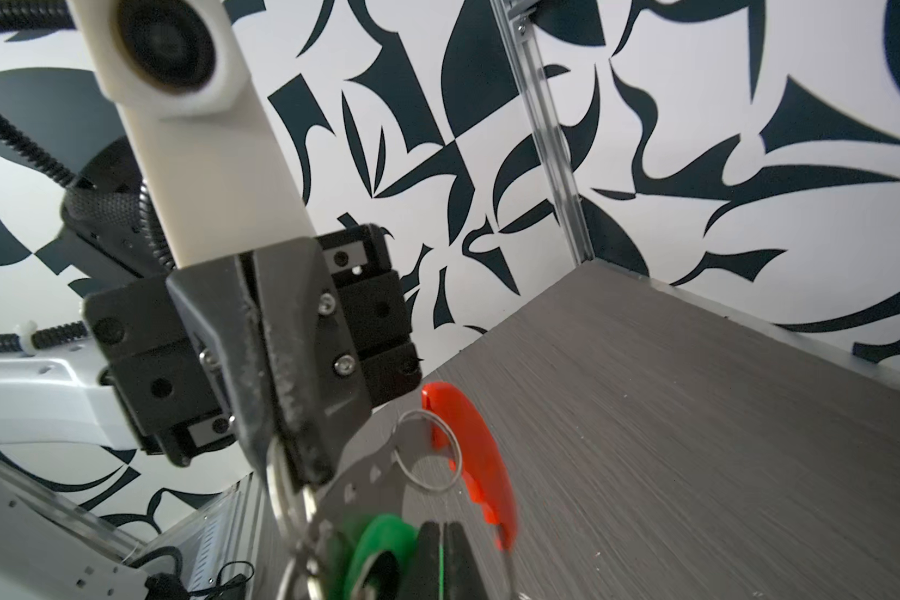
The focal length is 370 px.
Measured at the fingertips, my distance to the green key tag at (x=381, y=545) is 1.7cm.
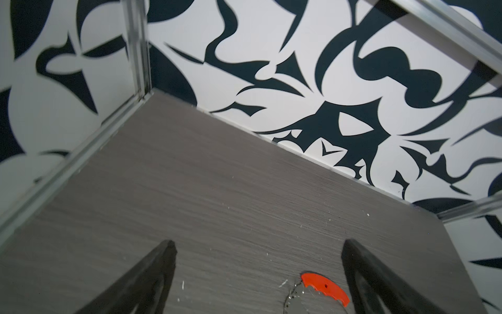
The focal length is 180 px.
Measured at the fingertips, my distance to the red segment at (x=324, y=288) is 37.9cm.
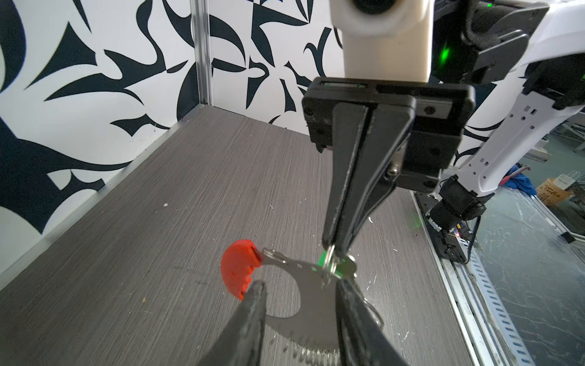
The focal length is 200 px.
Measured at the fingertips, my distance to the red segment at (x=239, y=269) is 5.0cm.
